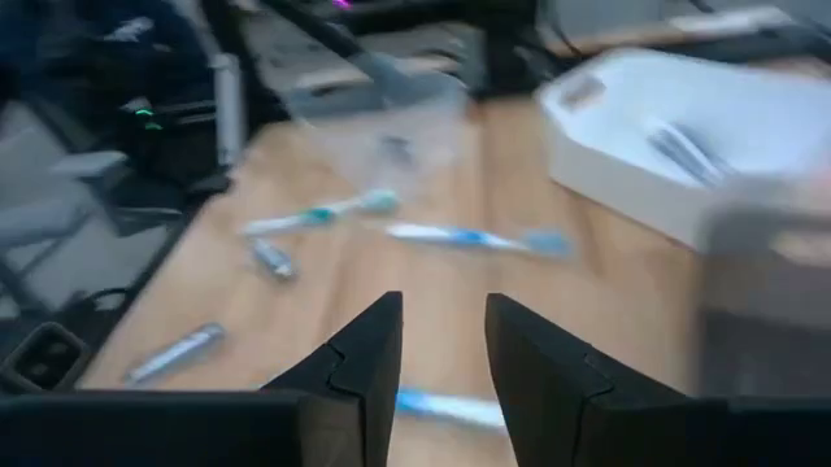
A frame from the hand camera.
(1) Is the toothbrush at (377, 201) inside 200 millimeters of the manipulator's finger tips?
a. No
b. Yes
Solution: a
